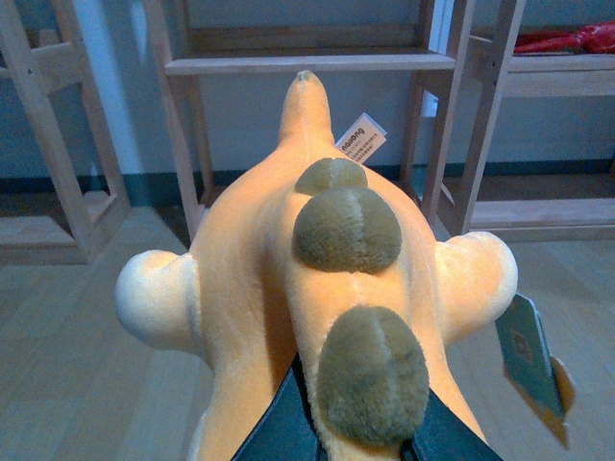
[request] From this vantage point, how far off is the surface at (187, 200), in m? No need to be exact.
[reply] Approximately 0.97 m.
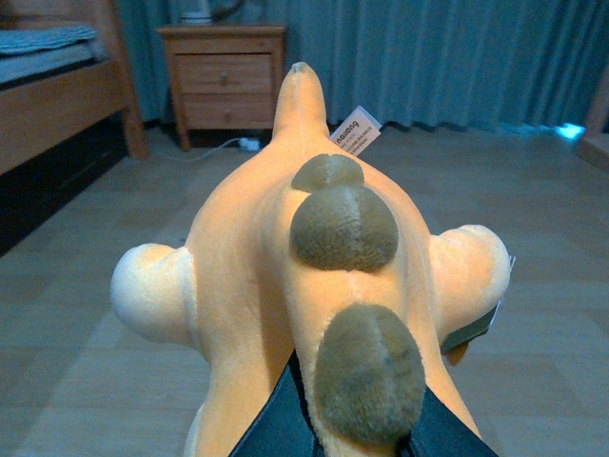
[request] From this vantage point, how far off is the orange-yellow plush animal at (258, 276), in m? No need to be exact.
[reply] Approximately 0.11 m.
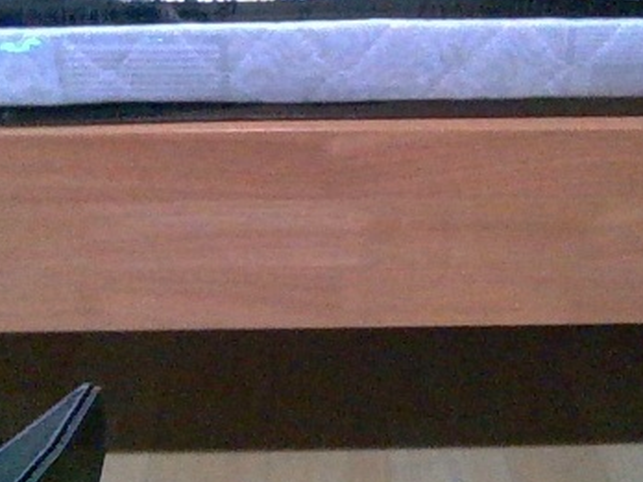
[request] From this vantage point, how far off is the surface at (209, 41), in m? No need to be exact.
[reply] Approximately 0.48 m.
